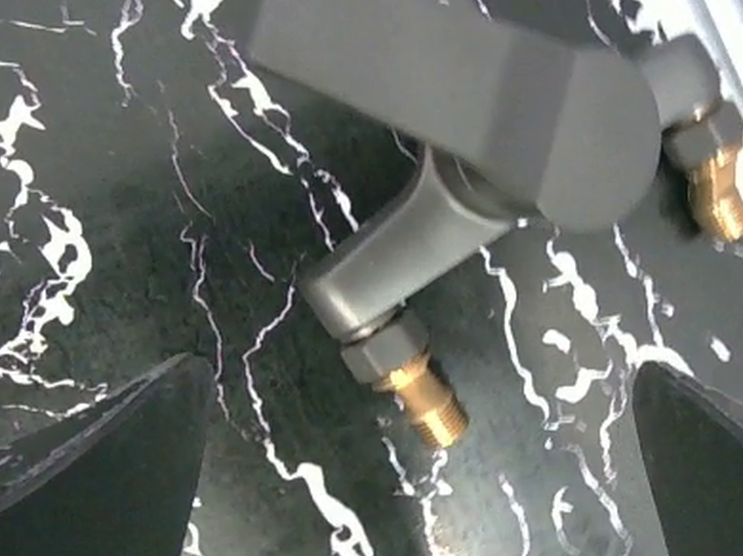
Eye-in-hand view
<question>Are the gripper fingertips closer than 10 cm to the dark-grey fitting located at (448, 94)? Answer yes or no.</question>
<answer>Yes.</answer>
